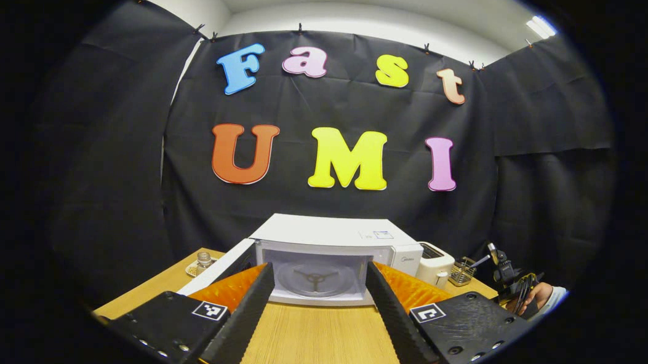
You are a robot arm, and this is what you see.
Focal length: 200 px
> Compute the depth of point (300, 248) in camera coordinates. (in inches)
15.3 inches
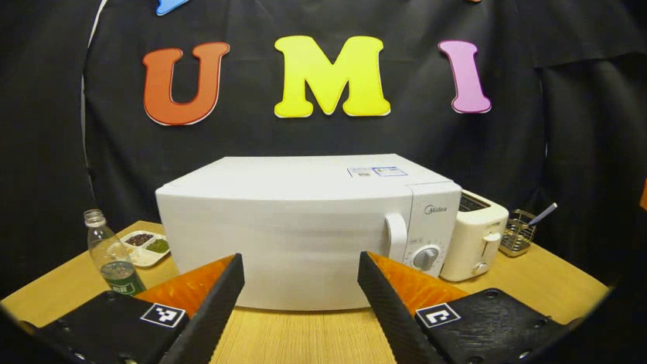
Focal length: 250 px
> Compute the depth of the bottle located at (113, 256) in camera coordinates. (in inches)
8.6 inches
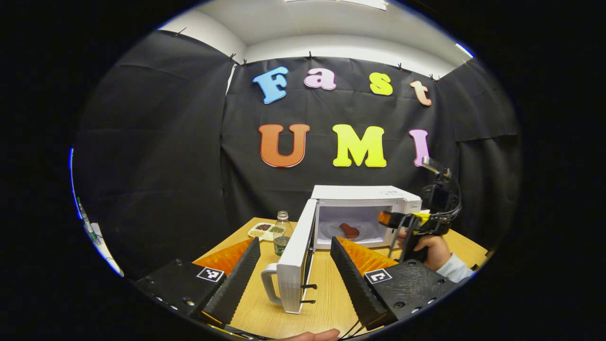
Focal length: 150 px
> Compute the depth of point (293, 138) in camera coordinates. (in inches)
34.4 inches
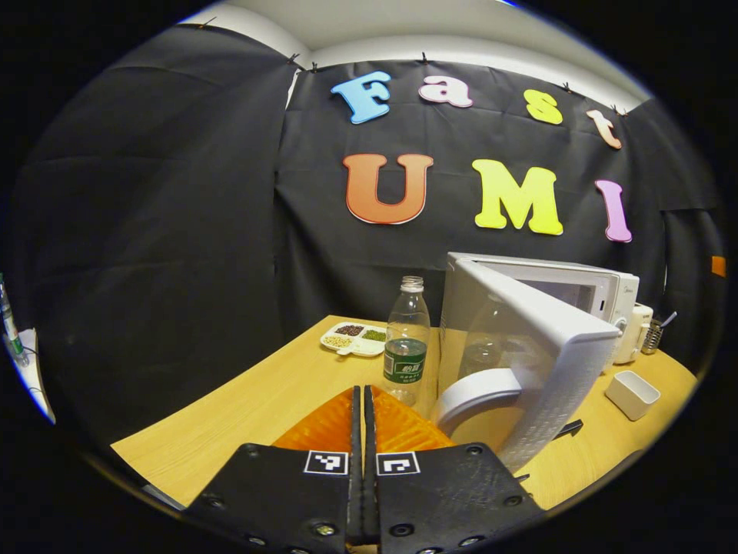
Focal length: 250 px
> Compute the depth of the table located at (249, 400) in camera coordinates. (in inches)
12.1 inches
